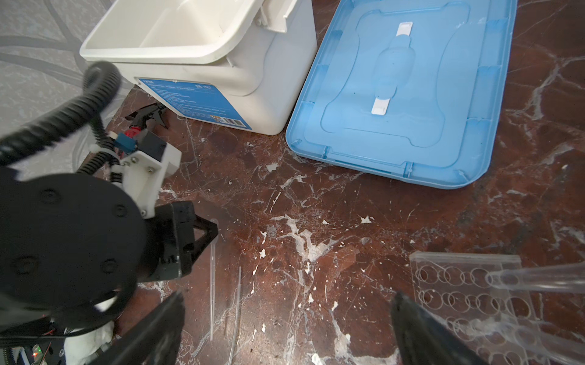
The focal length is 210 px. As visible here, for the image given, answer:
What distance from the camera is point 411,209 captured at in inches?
9.49

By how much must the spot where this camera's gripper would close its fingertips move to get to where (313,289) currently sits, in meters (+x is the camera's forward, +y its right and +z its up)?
(0.153, 0.036, -0.069)

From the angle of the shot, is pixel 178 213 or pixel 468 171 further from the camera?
pixel 468 171

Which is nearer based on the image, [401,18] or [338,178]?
[338,178]

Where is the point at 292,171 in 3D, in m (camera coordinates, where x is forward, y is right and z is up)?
(0.314, 0.012, 0.017)

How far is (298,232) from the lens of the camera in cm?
27.9

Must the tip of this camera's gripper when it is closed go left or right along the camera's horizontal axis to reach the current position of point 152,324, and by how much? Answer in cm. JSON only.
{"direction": "left", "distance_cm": 4.6}

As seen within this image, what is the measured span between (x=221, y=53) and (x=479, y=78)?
0.31m

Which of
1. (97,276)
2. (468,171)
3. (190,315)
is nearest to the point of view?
(97,276)

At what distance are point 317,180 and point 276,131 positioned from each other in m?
0.10

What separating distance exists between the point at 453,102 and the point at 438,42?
0.10 meters

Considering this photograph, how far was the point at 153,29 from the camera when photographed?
387 millimetres

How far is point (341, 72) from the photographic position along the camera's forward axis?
0.34 meters

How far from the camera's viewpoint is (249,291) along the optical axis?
10.78 inches

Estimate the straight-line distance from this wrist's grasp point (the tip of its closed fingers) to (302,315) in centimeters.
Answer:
17.7

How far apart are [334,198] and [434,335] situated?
0.21 meters

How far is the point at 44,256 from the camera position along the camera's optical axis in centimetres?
8.7

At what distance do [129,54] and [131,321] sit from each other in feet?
1.18

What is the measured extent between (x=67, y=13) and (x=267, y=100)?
625mm

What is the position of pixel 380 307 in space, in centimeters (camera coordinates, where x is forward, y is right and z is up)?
(21.9, 10.2, -12.3)

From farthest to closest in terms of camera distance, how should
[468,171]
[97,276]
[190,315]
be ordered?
1. [190,315]
2. [468,171]
3. [97,276]

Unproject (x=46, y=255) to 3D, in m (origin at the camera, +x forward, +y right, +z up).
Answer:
(0.087, -0.101, -0.028)

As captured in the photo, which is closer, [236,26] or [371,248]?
[236,26]

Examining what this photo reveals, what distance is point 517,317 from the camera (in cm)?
18.1

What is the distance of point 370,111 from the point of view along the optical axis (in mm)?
298

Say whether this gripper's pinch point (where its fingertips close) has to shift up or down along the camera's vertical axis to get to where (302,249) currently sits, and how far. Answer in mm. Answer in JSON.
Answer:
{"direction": "down", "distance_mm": 30}

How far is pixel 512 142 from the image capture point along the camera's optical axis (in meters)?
0.23
